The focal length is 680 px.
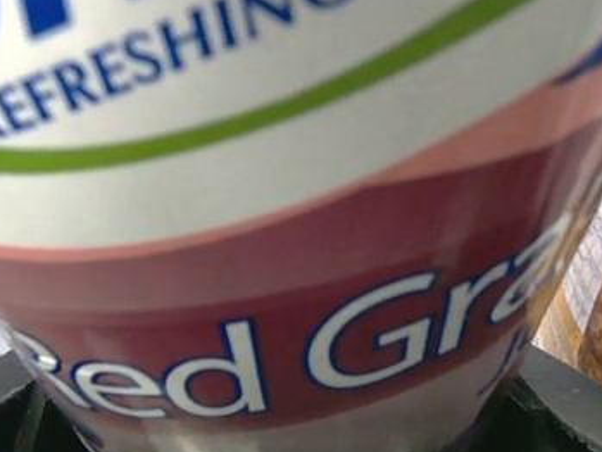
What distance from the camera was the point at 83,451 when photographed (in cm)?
10.0

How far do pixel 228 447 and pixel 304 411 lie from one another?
1.2 centimetres

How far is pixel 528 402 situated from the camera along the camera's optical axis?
0.083m

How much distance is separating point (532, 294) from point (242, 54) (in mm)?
42

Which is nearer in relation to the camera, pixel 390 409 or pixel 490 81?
pixel 490 81

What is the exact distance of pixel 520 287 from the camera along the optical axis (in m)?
0.066

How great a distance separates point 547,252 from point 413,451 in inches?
1.34

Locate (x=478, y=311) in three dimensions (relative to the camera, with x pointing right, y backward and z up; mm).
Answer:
(17, -65, -8)

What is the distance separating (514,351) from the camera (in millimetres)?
79

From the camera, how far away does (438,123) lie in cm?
4.7

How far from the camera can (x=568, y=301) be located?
0.182 metres

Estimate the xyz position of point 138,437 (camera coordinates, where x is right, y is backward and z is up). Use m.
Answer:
(-0.019, -0.078, -0.024)

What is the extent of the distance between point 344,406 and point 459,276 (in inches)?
0.80

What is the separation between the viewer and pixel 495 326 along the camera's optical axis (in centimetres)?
6.9

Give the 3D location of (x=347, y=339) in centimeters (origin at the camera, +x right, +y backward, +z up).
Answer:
(0.4, -6.2, -1.0)

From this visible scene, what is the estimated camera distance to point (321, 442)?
76 mm

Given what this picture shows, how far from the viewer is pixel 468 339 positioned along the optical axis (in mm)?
68

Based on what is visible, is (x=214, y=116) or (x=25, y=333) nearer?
(x=214, y=116)

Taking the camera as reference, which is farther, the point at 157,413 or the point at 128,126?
the point at 157,413

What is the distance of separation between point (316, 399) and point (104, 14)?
0.141 ft

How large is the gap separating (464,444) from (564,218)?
0.045 meters
